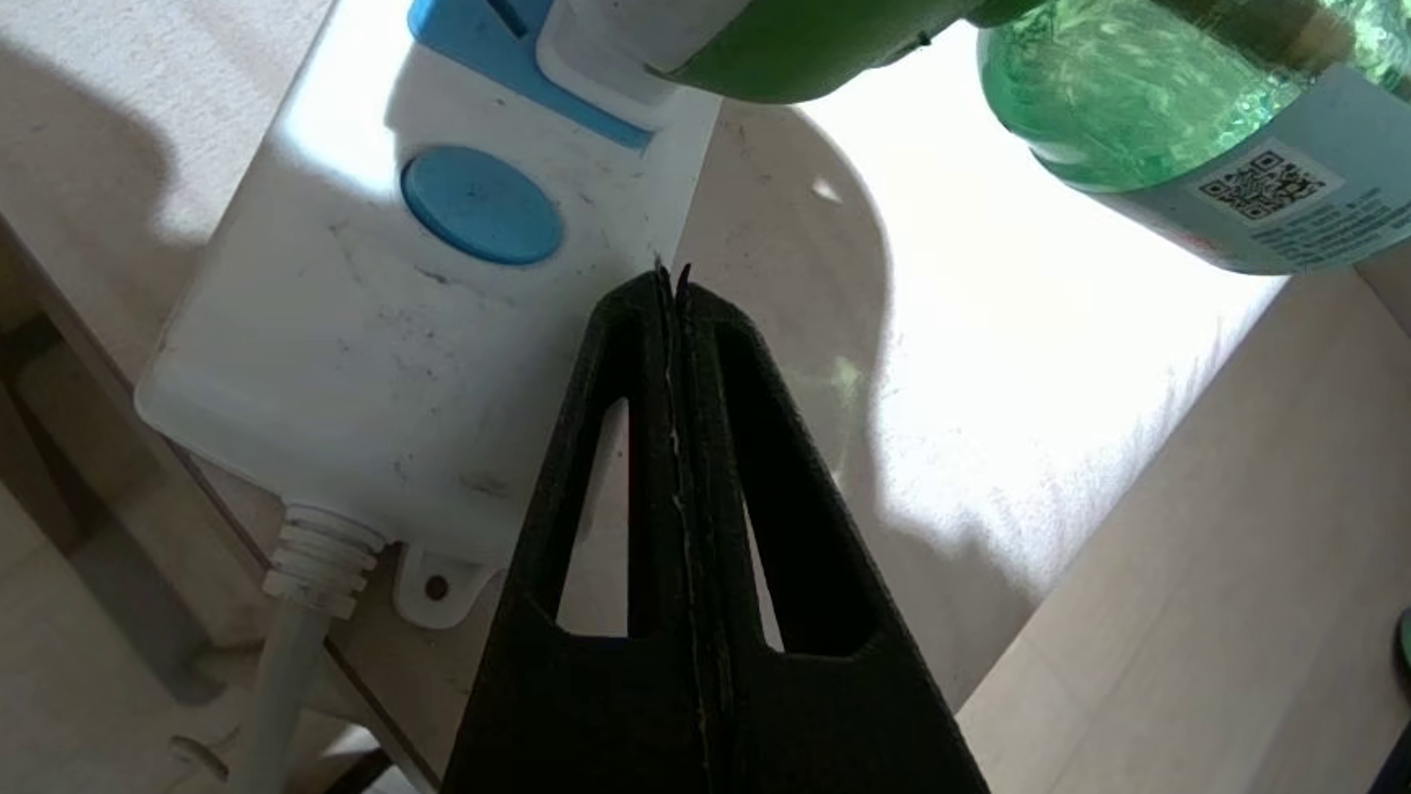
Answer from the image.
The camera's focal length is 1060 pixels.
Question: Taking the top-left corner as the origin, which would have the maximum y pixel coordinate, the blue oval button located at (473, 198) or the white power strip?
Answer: The white power strip.

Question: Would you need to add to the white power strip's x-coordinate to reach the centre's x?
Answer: Yes.

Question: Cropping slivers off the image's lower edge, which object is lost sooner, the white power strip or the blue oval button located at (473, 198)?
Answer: The white power strip.

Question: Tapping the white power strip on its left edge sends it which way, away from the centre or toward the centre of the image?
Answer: Toward the centre.

